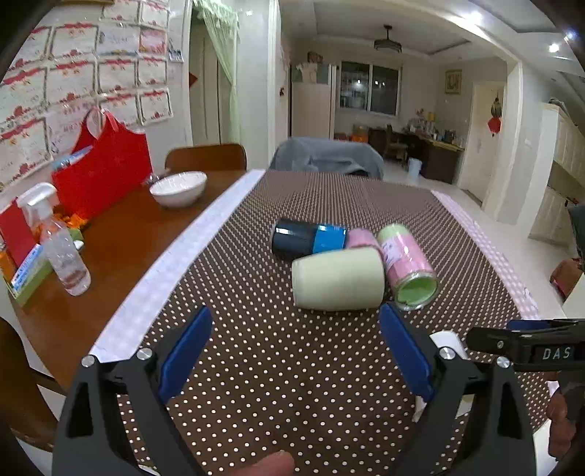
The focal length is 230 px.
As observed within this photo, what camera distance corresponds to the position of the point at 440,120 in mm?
3491

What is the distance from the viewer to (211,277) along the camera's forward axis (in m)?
0.33

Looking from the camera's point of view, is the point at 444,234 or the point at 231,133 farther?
the point at 231,133

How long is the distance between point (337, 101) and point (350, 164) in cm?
422.4

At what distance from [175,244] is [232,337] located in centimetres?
24.8

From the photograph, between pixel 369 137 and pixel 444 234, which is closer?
pixel 444 234

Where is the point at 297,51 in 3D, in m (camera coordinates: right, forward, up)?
(0.043, 3.071, 3.625)

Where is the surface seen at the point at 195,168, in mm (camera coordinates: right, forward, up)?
(-461, 934, 357)

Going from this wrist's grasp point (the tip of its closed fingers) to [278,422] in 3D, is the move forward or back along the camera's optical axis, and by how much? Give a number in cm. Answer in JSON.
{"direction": "forward", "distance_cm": 3.6}

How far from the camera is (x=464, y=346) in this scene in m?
0.22

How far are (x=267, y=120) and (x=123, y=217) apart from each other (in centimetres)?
201.5

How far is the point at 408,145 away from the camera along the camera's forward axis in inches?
152.66

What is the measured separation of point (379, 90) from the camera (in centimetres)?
378.1

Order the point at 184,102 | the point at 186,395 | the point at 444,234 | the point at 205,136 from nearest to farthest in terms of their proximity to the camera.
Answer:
the point at 186,395 → the point at 444,234 → the point at 184,102 → the point at 205,136

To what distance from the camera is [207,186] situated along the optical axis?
660 millimetres

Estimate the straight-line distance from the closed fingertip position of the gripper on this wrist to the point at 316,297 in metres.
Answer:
0.13

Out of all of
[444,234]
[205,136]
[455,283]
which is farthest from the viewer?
[205,136]

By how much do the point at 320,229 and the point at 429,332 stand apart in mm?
219

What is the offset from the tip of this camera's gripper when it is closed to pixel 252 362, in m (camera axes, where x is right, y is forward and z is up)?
(-0.047, 0.091, -0.094)

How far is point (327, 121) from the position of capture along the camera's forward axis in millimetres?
3359

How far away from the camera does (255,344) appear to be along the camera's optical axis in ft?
0.79

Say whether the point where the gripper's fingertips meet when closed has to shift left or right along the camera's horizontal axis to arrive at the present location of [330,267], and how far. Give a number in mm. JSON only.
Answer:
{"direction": "right", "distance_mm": 41}

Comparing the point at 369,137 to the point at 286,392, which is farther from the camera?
the point at 369,137

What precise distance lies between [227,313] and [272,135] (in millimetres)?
2302

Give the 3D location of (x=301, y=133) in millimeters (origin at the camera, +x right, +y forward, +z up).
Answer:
(109, 3549, 1917)

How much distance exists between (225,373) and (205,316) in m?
0.15

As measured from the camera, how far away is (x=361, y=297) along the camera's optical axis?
250 millimetres
